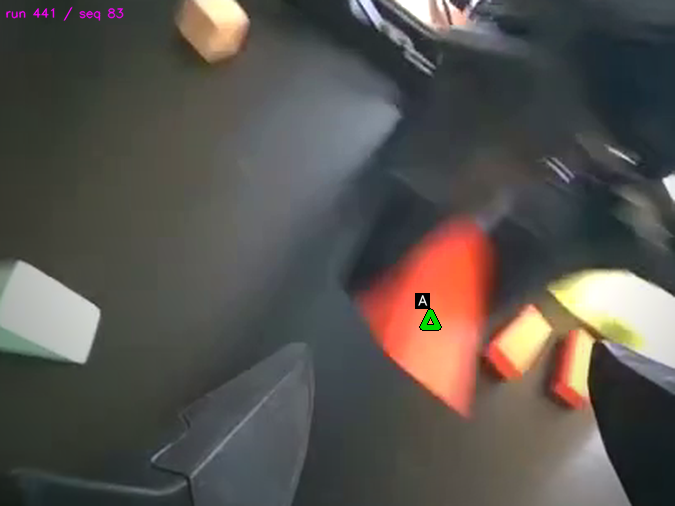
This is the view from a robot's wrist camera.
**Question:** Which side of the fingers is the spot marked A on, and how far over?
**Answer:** left 0.4 cm

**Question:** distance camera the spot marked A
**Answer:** 15.1 cm

